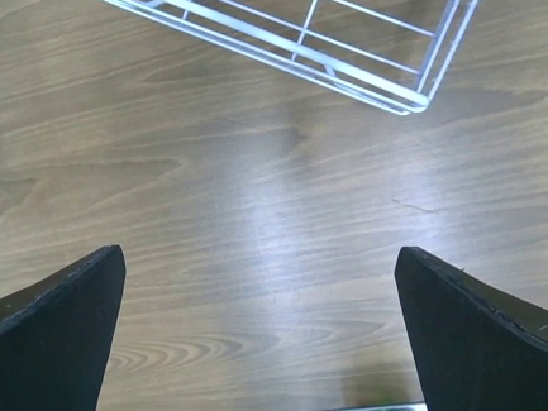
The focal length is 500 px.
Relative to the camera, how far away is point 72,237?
440mm

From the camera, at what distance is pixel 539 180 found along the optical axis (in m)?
0.40

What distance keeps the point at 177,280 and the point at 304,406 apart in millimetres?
160

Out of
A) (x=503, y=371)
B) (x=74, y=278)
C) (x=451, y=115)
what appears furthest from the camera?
(x=451, y=115)

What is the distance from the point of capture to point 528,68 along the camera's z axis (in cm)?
39.1

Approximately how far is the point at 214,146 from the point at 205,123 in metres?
0.02

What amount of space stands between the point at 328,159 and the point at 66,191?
234 mm

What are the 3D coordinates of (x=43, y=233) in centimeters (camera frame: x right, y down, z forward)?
(-21.1, 2.6, 44.2)

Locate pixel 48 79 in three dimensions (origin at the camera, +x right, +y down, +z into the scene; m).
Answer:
(-0.199, -0.111, 0.428)

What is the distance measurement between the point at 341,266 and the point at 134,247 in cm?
18.2

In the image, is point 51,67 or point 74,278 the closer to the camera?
point 74,278

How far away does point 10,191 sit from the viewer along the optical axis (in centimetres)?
44.1

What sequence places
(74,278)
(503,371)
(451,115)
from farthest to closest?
(451,115) > (74,278) > (503,371)

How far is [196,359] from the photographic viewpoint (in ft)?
1.44

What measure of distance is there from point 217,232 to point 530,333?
1.179ft

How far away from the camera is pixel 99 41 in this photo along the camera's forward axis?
421 mm

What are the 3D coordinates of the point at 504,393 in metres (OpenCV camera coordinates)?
(0.040, 0.033, 0.085)

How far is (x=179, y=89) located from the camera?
0.42 meters

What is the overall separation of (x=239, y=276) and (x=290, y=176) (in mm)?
97

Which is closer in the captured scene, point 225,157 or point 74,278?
point 74,278

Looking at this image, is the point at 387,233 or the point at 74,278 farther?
the point at 387,233

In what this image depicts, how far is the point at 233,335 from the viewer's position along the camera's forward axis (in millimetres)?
435

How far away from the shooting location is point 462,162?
40.4cm
